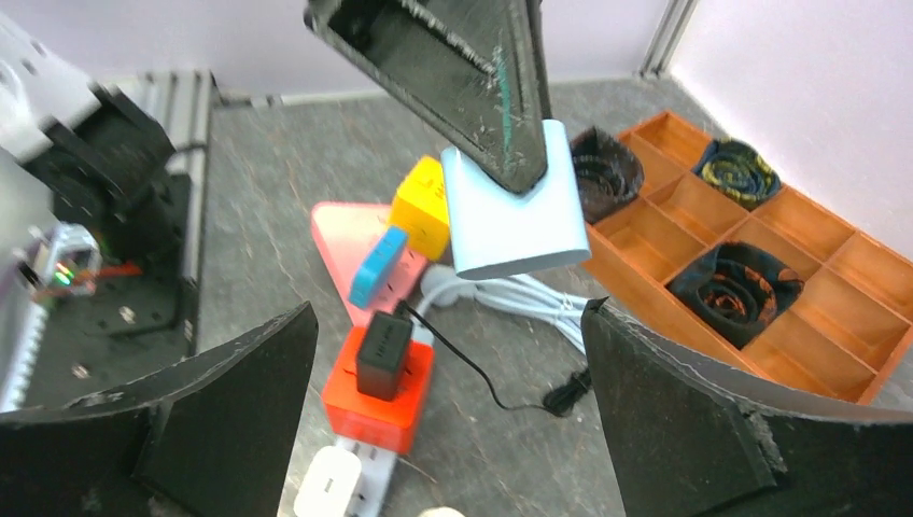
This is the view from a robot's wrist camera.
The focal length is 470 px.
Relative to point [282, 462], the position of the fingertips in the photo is higher.
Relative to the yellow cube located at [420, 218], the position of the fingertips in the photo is lower.
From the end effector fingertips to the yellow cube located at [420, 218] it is 26.1 centimeters.
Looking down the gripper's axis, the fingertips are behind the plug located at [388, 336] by 5.4 centimeters.
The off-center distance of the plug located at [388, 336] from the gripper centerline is 3.6 centimeters left.
